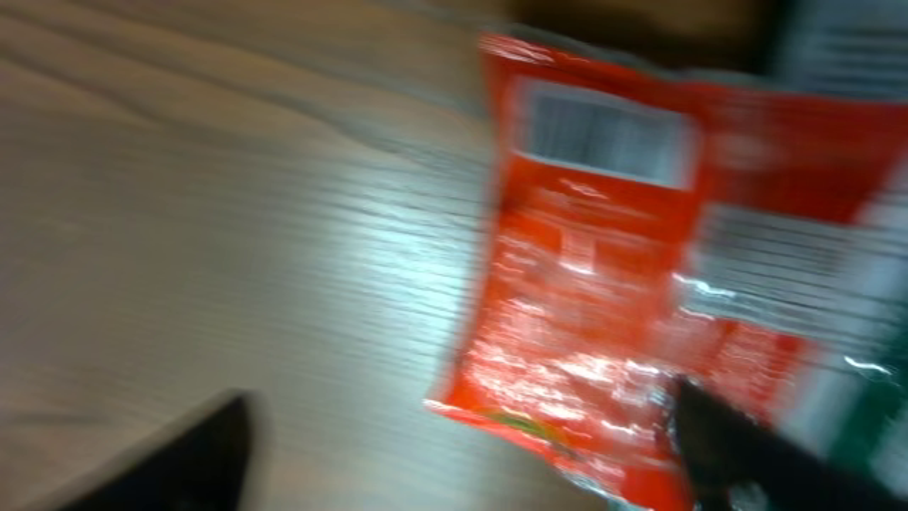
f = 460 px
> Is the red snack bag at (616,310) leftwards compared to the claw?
no
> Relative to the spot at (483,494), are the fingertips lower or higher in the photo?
higher
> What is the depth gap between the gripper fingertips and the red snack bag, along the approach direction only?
6.0 centimeters
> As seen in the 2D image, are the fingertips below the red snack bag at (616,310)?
yes
